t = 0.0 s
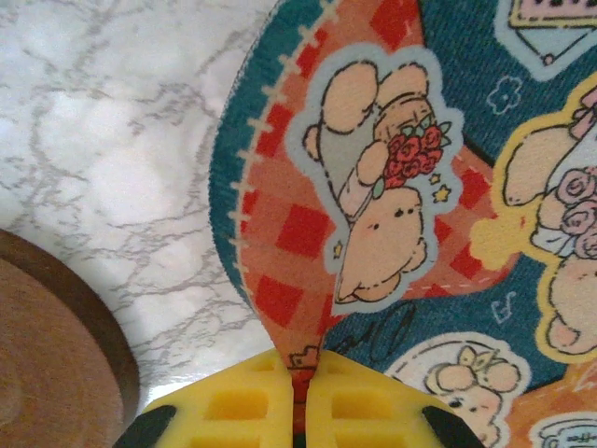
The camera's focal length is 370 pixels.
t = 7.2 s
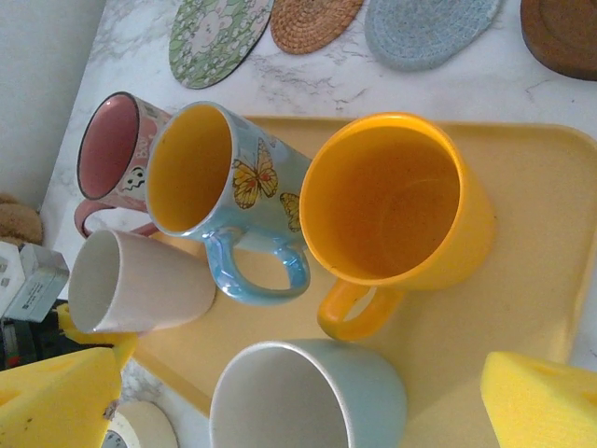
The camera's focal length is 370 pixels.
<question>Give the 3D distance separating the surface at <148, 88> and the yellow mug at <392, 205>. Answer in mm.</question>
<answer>401 millimetres</answer>
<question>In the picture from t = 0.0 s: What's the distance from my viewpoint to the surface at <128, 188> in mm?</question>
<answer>102 millimetres</answer>
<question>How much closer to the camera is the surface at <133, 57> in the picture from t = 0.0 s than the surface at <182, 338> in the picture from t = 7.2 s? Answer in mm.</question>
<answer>271 millimetres</answer>
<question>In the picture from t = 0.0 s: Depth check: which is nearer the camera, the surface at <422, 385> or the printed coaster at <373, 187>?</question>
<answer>the printed coaster at <373, 187></answer>
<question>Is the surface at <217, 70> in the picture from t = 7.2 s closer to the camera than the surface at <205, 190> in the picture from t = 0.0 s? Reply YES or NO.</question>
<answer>NO</answer>
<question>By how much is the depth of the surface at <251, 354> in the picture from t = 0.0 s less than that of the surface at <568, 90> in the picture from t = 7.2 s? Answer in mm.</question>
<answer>99 millimetres</answer>
